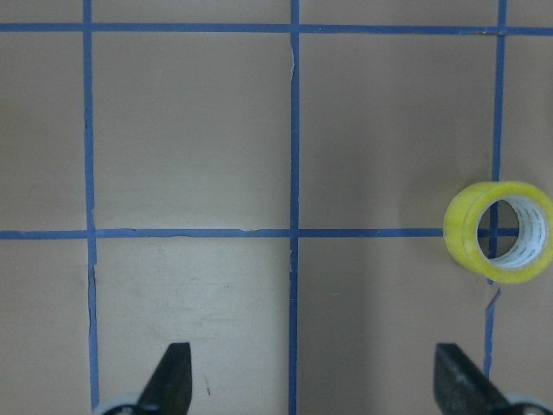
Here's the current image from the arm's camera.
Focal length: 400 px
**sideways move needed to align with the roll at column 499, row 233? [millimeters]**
Right by 257 millimeters.

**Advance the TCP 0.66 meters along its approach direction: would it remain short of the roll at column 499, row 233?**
No.

